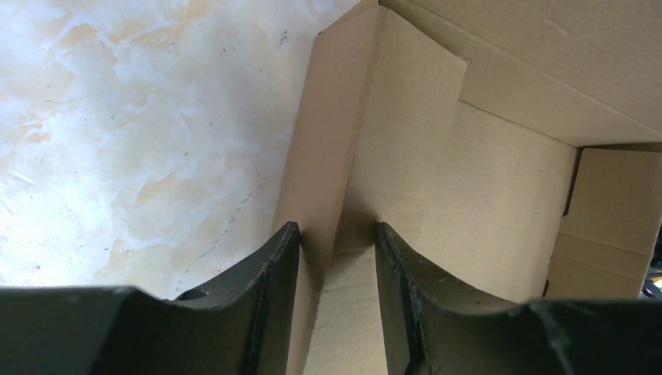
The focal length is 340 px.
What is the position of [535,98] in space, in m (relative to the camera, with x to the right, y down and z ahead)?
(0.118, -0.053, 0.199)

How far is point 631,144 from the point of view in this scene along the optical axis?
0.896ft

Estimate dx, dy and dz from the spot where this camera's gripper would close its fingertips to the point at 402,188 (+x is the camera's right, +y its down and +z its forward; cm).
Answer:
(3.0, -1.9, 0.2)

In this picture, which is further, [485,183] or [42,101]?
[485,183]

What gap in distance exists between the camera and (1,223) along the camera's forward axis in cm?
13.7

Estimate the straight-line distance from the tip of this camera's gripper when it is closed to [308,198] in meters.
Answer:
0.020

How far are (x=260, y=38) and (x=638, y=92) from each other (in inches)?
7.78

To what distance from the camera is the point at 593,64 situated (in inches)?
5.99

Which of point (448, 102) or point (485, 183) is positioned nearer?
point (448, 102)

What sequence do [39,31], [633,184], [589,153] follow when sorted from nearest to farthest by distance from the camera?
[39,31] → [633,184] → [589,153]

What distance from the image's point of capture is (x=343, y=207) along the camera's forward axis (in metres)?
0.135

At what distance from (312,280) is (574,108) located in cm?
19.2

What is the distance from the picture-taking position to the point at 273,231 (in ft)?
0.602

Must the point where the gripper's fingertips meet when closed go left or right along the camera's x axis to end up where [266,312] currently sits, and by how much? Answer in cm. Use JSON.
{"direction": "left", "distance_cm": 1.7}

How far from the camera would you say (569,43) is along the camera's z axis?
13.8 cm

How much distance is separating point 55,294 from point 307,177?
128 millimetres

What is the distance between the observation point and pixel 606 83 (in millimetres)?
169

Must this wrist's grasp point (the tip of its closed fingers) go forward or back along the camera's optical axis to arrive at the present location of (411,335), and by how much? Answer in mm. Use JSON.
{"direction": "back", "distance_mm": 72}

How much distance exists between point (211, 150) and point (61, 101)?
6.2 cm

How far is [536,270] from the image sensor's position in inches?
11.98

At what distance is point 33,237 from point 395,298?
0.153m

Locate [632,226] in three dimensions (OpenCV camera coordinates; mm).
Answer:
(239, 32, 268)

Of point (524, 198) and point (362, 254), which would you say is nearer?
point (362, 254)

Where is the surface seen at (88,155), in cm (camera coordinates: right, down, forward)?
(-10.8, -1.4, 14.5)

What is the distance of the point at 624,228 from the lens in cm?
27.3

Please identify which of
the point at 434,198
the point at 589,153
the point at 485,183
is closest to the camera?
the point at 434,198

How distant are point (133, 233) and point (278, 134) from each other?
84mm
